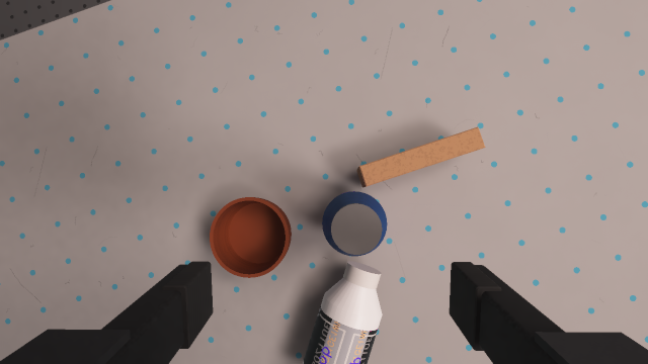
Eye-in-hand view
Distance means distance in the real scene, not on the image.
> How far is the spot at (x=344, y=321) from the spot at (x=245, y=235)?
12.1 cm
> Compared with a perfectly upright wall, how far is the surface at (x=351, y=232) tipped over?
90 degrees
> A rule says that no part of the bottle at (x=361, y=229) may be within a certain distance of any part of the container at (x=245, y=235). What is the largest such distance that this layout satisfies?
3.2 cm
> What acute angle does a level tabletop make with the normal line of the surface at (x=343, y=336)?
85 degrees
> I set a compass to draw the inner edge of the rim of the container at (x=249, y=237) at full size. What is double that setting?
6.2 cm
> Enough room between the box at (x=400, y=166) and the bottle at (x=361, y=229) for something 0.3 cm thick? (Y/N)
Y
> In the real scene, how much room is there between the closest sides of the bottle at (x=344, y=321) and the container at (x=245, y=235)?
4.7 cm
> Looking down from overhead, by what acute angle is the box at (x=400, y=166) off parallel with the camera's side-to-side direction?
18 degrees
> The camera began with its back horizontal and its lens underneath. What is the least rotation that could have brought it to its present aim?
4 degrees
